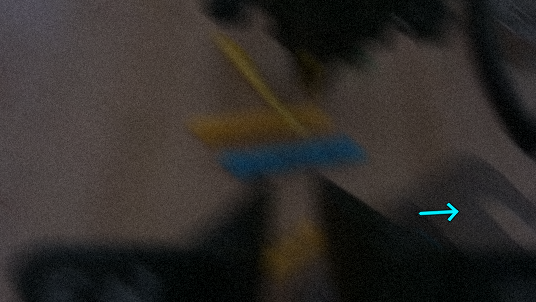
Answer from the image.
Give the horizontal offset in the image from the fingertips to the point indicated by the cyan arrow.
14.5 centimetres right

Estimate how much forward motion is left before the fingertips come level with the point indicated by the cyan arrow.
9.4 centimetres

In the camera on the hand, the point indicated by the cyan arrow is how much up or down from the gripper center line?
6.6 centimetres down

